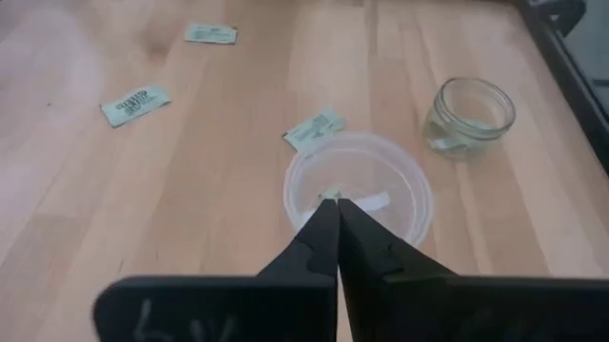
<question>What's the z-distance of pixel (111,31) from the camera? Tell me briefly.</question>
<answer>About 37.6 centimeters.</answer>
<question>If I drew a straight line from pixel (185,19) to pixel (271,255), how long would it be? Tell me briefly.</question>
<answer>Looks like 33.2 centimeters.</answer>
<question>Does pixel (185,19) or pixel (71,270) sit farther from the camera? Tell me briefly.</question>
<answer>Pixel (185,19).</answer>
